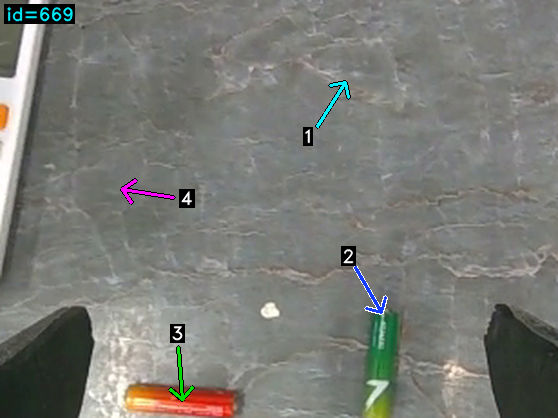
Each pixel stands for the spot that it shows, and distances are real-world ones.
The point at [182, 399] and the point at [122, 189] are 0.090m apart.
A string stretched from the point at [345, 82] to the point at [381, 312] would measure 0.096m.
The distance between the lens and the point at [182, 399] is 0.273m.
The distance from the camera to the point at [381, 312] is 0.273m.
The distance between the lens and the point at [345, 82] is 0.295m.
